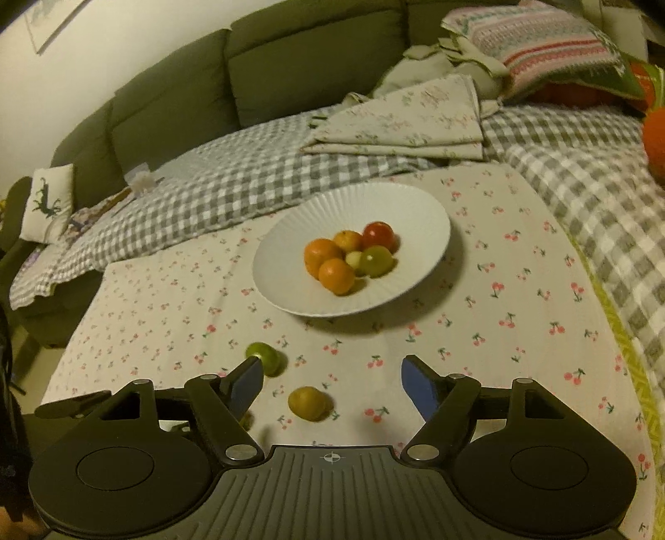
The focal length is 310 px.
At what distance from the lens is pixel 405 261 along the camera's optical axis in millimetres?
293

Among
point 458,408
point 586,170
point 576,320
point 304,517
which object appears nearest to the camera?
point 304,517

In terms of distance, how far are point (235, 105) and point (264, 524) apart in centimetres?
109.6

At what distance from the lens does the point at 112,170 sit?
99.2cm

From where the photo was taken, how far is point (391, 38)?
65.8 centimetres

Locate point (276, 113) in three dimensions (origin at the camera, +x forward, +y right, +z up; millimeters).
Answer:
(837, -175, 535)

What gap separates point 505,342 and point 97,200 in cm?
148.6

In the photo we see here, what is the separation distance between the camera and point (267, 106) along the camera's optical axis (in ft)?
2.725

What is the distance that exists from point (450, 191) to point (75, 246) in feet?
3.228

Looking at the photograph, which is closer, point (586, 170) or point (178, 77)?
point (586, 170)

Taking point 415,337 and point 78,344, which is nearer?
point 415,337

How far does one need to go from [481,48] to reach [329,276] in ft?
1.922

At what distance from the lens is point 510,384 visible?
0.191 metres

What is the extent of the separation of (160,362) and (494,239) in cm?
40.1

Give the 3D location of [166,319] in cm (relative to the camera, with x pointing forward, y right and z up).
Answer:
(38.4, -23.2, -4.4)

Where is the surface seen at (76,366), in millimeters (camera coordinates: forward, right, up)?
(376, -432, -133)

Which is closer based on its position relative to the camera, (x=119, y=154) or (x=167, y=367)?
(x=167, y=367)

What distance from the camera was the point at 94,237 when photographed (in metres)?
0.619

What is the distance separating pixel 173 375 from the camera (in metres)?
0.304

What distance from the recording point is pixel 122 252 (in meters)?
0.554

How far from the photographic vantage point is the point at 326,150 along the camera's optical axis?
0.469 m

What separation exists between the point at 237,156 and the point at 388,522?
26.38 inches

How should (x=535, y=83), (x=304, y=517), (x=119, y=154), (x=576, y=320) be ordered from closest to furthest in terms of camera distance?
(x=304, y=517)
(x=576, y=320)
(x=535, y=83)
(x=119, y=154)
